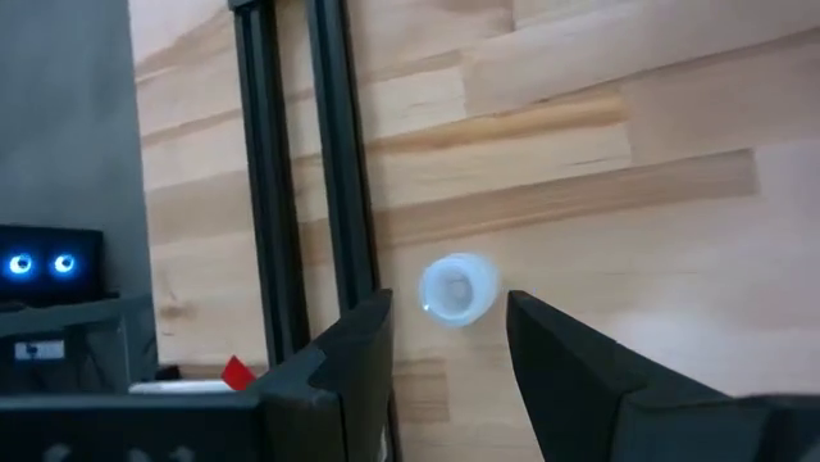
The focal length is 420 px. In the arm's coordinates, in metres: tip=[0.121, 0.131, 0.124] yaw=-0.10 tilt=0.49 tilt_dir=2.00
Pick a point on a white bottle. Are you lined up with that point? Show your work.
White bottle: at (458, 288)
Going straight down, the gripper lands at: (485, 288)
Gap right in the image ~ -0.011 m
Gap up in the image ~ 0.001 m
Image right, in the arm's axes = (cos(yaw), sin(yaw)) = (cos(-0.10), sin(-0.10)) = (0.995, -0.100)
Image up, in the arm's axes = (-sin(yaw), cos(yaw)) = (0.100, 0.995)
Move = gap right * image right + gap up * image up = -0.011 * (0.995, -0.100) + 0.001 * (0.100, 0.995) = (-0.011, 0.002) m
New position = tip + move = (0.121, 0.131) + (-0.011, 0.002) = (0.110, 0.133) m
Distance to move = sqrt((-0.011)**2 + 0.002**2) = 0.011 m
Lined up (within 0.02 m)? 0.011 < 0.02, so yes
